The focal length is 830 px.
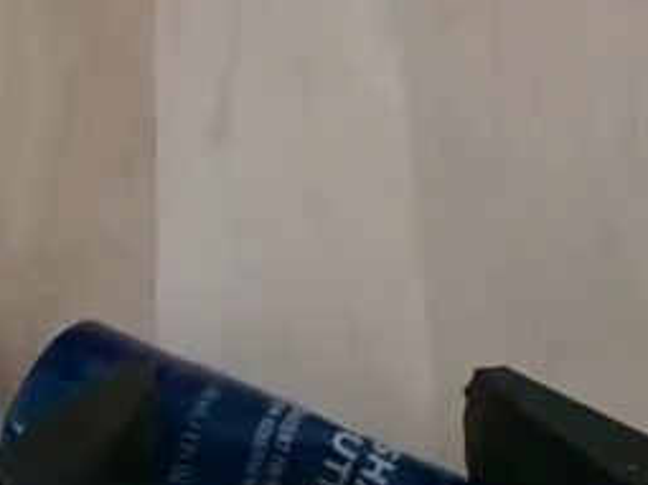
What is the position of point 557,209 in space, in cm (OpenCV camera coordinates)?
(3.8, -0.5, 14.3)

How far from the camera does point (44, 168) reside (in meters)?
0.14

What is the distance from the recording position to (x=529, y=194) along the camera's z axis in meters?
0.14

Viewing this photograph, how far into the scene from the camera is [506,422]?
0.307 ft

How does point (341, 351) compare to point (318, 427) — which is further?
point (341, 351)

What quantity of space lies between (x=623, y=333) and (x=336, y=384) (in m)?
0.05

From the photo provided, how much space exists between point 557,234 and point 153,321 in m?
0.07

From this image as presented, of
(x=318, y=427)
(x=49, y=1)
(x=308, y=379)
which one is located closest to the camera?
(x=318, y=427)

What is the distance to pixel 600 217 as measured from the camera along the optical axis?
0.14m

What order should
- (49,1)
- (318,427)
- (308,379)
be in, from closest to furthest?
(318,427), (308,379), (49,1)

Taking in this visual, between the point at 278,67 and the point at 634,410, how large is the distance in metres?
0.08

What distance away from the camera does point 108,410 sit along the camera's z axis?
8.6 centimetres

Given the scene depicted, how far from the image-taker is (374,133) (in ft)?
0.48

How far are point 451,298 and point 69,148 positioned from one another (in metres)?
0.07

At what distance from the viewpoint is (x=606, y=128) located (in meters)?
0.15

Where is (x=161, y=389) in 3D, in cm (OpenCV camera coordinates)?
(-2.2, 1.9, 10.6)

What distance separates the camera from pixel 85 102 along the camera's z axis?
14.7 cm

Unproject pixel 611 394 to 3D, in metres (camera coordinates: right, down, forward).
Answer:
(0.044, 0.024, 0.134)

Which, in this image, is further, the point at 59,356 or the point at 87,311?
the point at 87,311

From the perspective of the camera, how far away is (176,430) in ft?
0.34

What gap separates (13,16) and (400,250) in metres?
0.09

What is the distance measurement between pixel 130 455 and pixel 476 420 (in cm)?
4.2
